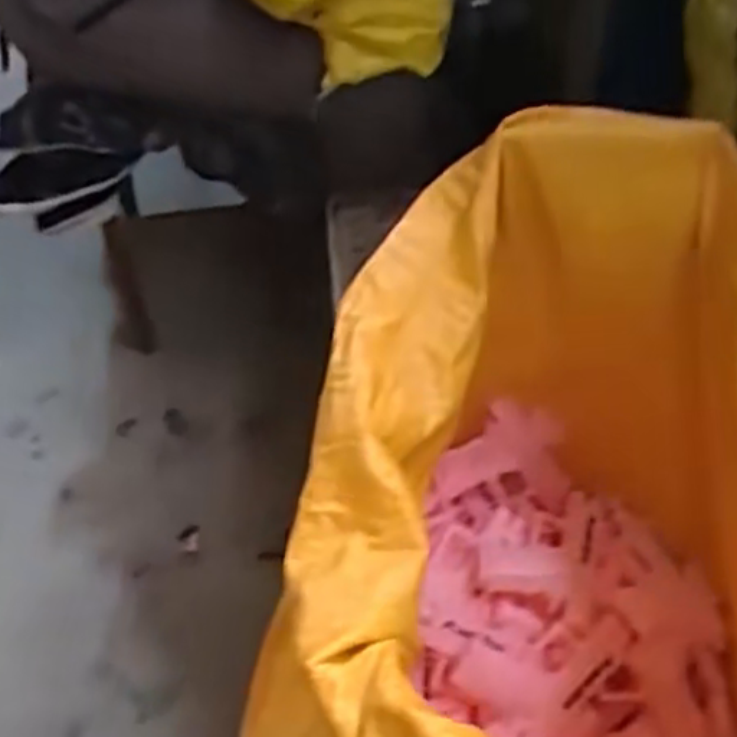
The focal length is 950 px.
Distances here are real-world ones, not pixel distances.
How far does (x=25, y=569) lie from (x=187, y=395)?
0.408 metres

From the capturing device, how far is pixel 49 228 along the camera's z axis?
1240 mm

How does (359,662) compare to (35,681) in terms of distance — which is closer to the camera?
(359,662)

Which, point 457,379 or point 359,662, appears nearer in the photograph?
point 359,662

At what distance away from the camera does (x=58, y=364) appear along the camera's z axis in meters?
1.590

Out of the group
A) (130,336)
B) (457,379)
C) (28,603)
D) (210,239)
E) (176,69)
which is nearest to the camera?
(457,379)

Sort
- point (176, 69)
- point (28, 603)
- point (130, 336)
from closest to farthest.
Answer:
point (176, 69)
point (28, 603)
point (130, 336)

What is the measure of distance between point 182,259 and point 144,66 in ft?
1.332

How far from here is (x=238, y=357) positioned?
1.541 metres

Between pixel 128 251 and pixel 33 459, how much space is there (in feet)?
1.133

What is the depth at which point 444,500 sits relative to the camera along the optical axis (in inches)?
37.02

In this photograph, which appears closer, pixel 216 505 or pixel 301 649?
pixel 301 649

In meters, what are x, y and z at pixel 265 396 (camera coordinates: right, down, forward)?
(-0.167, 0.044, 1.558)

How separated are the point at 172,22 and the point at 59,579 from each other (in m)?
0.721

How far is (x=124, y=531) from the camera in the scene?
1322mm

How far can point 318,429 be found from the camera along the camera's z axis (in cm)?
60.0

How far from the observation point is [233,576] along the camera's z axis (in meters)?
1.262

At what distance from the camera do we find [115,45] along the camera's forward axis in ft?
3.546

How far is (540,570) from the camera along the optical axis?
84.4cm

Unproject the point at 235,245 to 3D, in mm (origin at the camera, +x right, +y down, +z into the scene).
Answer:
(-197, -183, 1404)

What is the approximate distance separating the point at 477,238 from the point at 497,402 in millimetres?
237

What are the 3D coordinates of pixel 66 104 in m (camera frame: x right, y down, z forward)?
(-0.372, -0.326, 1.159)

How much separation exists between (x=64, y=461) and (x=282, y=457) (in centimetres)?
31.9
